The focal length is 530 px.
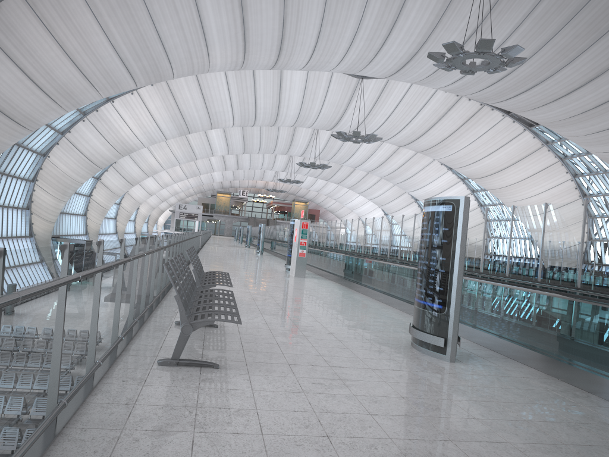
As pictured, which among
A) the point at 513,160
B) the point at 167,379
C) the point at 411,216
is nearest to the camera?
the point at 167,379

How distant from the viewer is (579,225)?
7925 mm

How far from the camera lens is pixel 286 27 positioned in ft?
87.6

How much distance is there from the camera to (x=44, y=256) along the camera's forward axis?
9.13ft

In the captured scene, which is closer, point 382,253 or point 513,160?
point 382,253

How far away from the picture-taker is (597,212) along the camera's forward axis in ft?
24.8

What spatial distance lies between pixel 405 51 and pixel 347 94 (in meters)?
14.4

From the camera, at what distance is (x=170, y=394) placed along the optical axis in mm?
3869

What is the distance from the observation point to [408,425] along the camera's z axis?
12.1ft

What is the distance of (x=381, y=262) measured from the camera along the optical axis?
39.8 feet

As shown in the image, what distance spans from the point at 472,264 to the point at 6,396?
9.93m

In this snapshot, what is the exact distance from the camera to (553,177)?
47444mm

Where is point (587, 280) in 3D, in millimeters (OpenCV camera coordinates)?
(4101, 755, 7648)

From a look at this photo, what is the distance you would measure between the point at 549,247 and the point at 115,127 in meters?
39.5

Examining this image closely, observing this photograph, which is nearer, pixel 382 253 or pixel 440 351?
pixel 440 351

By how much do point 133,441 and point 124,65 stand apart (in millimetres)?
26828

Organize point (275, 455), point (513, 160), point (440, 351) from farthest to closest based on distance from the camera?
point (513, 160) > point (440, 351) > point (275, 455)

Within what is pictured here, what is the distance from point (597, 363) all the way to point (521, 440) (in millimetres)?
2151

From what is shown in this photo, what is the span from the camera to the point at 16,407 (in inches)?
101

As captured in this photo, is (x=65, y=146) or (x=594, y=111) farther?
(x=65, y=146)

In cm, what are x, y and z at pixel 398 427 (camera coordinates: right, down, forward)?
(65, 137, 362)

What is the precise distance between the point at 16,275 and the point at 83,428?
1.18 m

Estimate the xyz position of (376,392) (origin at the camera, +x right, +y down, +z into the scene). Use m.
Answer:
(0.61, 1.38, 4.44)
